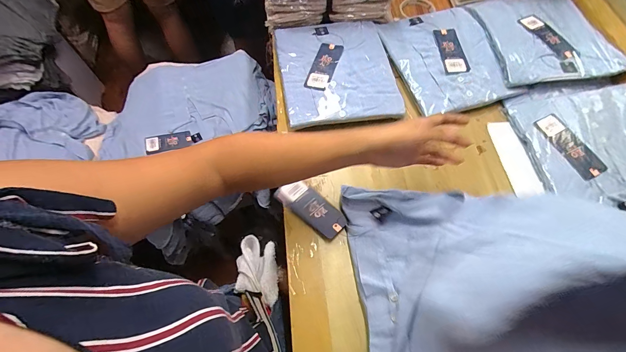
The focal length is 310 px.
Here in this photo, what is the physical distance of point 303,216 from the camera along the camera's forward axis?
46.7cm

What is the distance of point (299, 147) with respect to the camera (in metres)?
0.375

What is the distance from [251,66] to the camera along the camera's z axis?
3.042 feet

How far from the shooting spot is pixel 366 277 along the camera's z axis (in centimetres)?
40.5

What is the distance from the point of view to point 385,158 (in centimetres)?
38.4

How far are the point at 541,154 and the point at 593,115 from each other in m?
0.117

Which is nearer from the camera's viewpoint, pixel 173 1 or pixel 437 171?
pixel 437 171

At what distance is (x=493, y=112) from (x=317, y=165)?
0.390m

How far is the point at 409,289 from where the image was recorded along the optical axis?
0.358 metres

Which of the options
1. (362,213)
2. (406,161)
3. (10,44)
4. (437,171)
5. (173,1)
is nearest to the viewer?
(406,161)

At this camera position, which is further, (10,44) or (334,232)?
(10,44)

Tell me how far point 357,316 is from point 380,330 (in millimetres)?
47

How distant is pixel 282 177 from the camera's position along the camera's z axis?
0.382 meters

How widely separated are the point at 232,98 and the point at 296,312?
61.0 cm

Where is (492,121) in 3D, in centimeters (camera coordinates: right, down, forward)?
(32.8, -10.1, 55.9)

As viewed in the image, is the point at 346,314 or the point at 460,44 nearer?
the point at 346,314

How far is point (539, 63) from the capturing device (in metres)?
0.559

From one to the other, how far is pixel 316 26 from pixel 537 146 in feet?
1.547

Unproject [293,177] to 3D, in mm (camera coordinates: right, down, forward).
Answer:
(-25, 2, 386)

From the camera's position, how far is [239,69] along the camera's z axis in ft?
2.979

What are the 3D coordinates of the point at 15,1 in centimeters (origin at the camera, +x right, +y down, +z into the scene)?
(-124.3, -72.9, 127.4)

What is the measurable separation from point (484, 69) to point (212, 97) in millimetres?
675

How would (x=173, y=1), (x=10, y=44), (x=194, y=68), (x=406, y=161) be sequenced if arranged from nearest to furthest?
1. (x=406, y=161)
2. (x=194, y=68)
3. (x=10, y=44)
4. (x=173, y=1)
